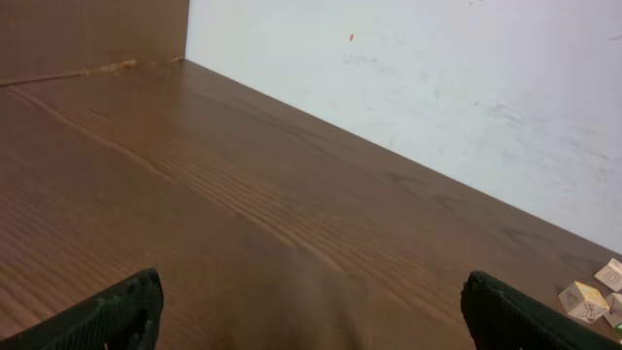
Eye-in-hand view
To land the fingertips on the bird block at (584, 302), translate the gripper 31.9 cm to the right, 22.3 cm down and 19.4 cm forward.
